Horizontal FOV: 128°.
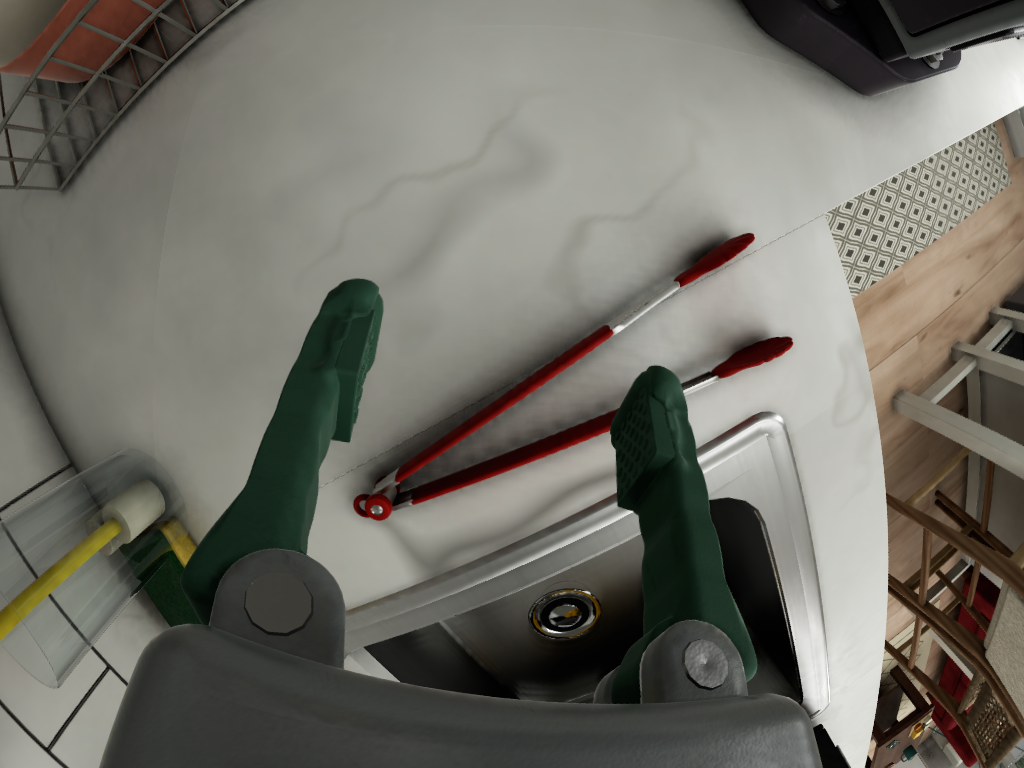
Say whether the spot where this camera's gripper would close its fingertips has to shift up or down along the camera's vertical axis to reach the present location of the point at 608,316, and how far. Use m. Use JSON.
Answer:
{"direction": "up", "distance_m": 0.032}

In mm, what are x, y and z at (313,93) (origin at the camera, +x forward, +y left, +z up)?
(210, 115, 168)

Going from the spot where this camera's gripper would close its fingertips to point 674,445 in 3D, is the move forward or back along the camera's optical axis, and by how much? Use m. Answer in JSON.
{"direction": "back", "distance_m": 0.025}

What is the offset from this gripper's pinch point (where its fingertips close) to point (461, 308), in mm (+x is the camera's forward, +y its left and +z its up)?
(111, 26, 36)

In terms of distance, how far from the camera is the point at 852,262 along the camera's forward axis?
1113 mm

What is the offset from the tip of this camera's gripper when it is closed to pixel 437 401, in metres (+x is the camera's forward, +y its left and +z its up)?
(0.125, 0.041, -0.015)

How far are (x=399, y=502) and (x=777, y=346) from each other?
243 millimetres

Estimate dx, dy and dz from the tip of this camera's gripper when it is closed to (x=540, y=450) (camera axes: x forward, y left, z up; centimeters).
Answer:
(11.0, -1.7, -4.1)

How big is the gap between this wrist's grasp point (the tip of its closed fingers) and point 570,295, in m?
0.123

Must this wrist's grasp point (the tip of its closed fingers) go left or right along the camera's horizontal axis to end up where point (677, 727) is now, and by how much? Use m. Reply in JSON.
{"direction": "right", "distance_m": 0.021}

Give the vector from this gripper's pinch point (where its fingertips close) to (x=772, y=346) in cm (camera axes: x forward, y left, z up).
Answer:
(10.6, -15.7, 1.7)

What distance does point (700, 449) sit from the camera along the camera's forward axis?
0.271 meters

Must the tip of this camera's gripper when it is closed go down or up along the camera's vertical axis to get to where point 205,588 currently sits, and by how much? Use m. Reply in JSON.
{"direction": "down", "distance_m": 0.033}

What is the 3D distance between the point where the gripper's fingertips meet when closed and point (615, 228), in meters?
0.141

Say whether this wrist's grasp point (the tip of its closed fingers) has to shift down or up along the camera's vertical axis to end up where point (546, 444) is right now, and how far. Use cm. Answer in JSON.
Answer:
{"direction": "down", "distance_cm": 3.9}

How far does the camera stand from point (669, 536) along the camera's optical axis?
0.296 feet

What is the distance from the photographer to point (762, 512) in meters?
0.285

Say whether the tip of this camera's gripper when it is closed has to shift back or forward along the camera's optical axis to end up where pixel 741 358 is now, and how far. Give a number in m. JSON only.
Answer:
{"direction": "forward", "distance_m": 0.111}
